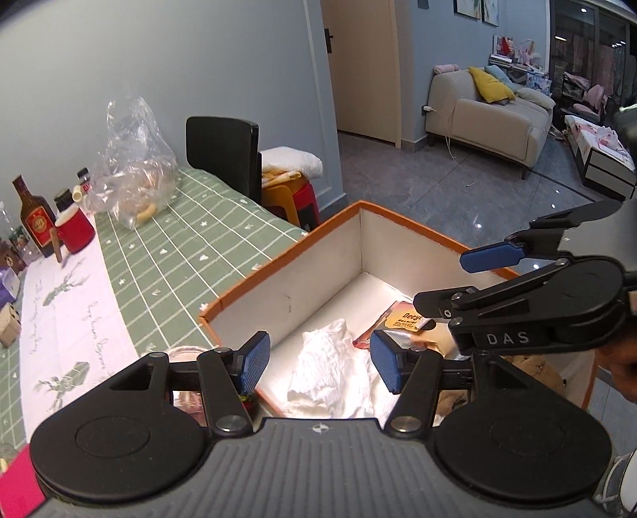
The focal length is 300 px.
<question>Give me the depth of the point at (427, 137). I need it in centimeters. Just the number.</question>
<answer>228.9</answer>
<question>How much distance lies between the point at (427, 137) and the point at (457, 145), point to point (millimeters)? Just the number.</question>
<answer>282</answer>
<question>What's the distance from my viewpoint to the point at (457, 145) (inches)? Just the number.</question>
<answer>88.9</answer>
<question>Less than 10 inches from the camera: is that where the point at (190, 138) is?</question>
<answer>No.</answer>
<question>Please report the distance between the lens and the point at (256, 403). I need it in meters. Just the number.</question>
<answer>0.286</answer>
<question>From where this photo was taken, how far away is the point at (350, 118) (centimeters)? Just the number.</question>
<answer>256.5</answer>
